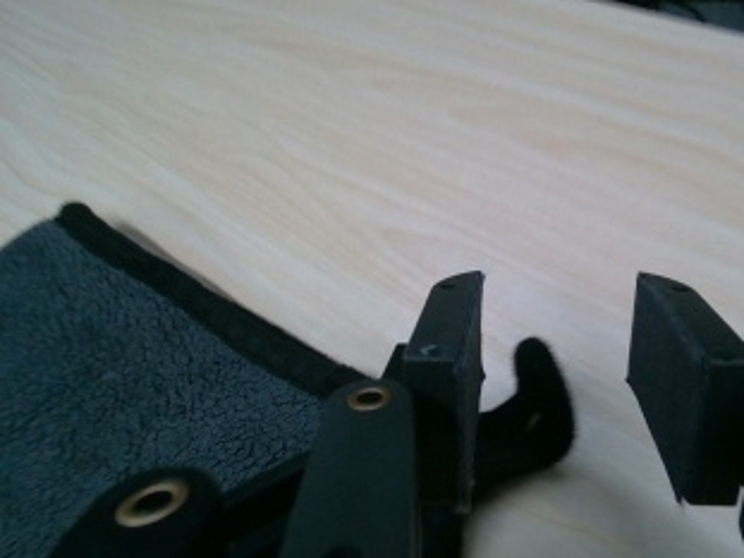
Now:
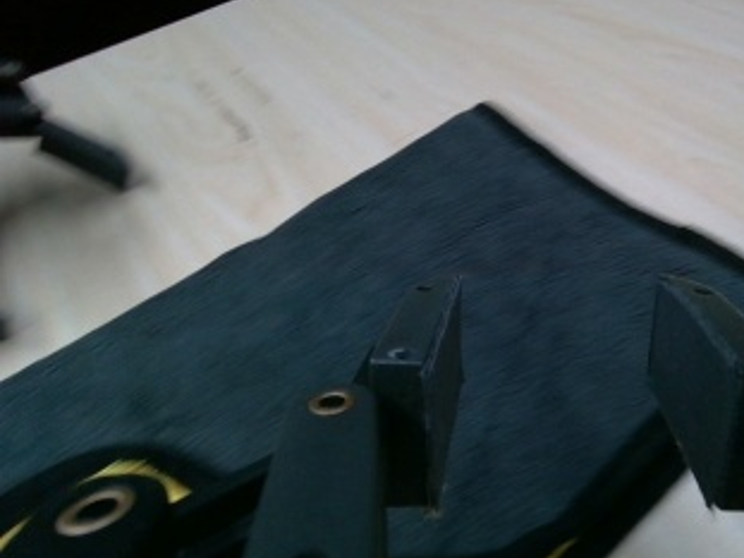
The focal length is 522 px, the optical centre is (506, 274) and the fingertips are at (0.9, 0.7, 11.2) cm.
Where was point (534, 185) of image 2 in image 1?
[131, 331]
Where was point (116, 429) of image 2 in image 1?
out of view
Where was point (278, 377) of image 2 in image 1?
out of view
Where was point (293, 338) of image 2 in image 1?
out of view
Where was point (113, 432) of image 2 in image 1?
out of view
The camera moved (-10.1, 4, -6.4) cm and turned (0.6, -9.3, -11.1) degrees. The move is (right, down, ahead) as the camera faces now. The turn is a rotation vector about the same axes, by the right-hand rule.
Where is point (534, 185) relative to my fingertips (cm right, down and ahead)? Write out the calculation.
Match in image 1: (131, 331)
Lens distortion: small
Without the rotation = (131, 331) rotated by (-0.6, 9.3, 11.1) degrees = (243, 272)
Disparity in x = 243 − 534 = -291 px
Pixels from centre = 243 − 506 = -263 px
Depth = (focal length × move right − pixels from centre × move ahead) / disparity = (522 × (-10.1) − (-263) × (-6.4)) / (-291) = (-5272.2 − 1683.2) / (-291) = -6955.4 / (-291) = 23.9 cm
Right of the camera = (x − centre x) × depth / focal length = (534 − 506) × 23.9 / 522 = 1.3 cm
Down from the camera = (y − centre y) × depth / focal length = (185 − 274) × 23.9 / 522 = -4.1 cm
From the fingertips = (right, down, depth) − fingertips = (1.3, -4.1, 23.9) − (0.9, 0.7, 11.2) = (0.4, -4.8, 12.7) cm
Between the fingers? no
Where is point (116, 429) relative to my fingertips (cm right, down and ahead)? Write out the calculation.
Match in image 1: out of view, so can't triangulate
Estimated depth ≈ 18.2 cm
Right of the camera ≈ -13.8 cm
Down from the camera ≈ 5.5 cm
From the fingertips = (right, down, depth) − fingertips = (-13.8, 5.5, 18.2) − (0.9, 0.7, 11.2) = (-14.7, 4.8, 7.0) cm
Between the fingers? no
